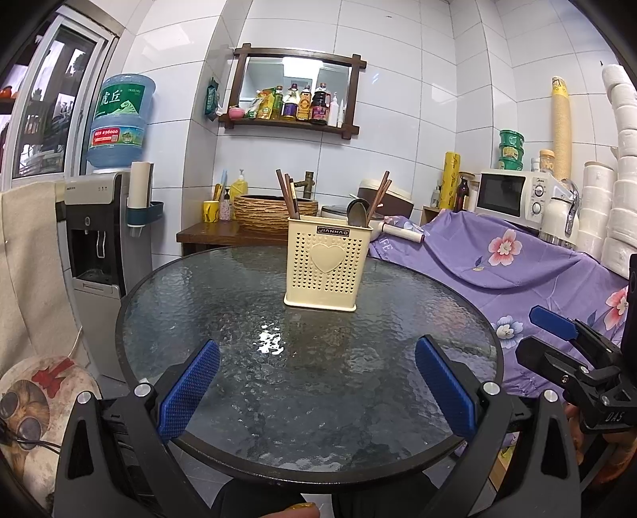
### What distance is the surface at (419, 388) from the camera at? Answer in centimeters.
26.2 centimeters.

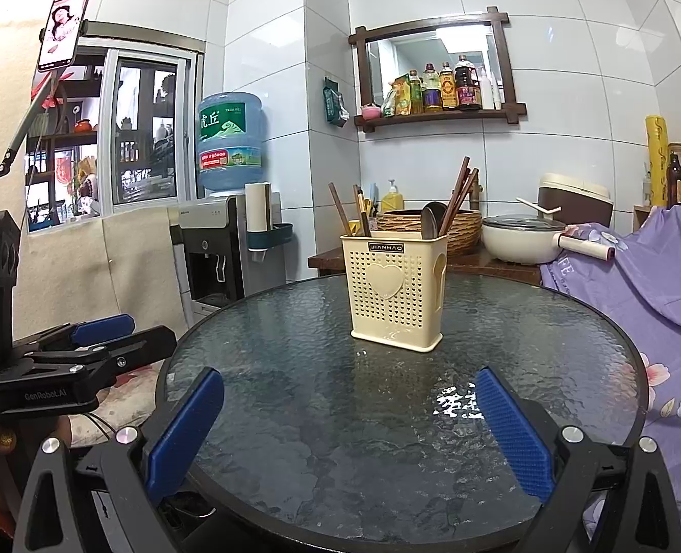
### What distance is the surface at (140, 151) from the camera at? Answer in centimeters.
103.6 centimeters.

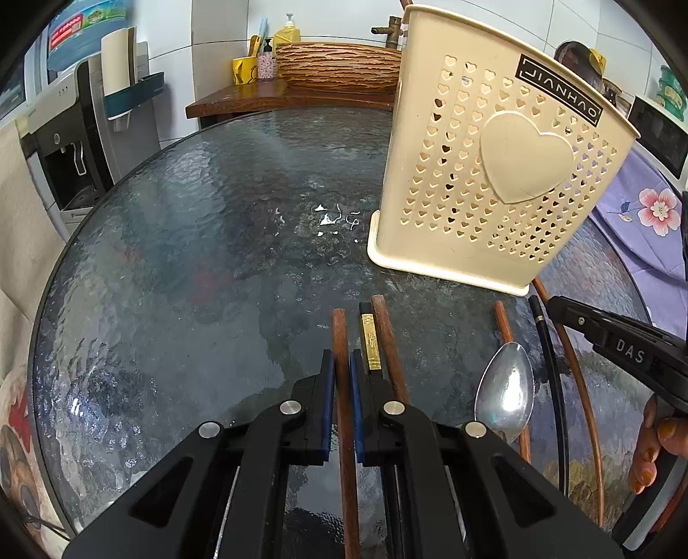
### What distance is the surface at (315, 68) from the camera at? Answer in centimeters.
46.2 centimeters.

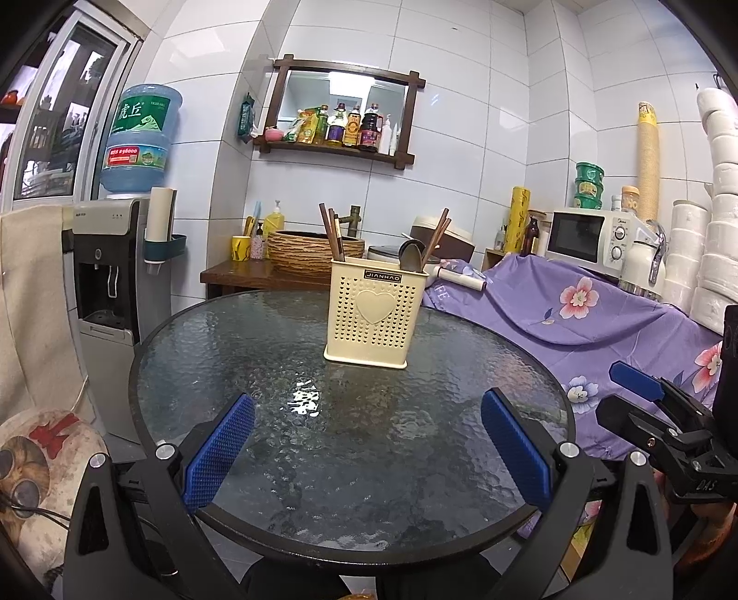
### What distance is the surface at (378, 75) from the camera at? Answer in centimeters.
106.0 centimeters.

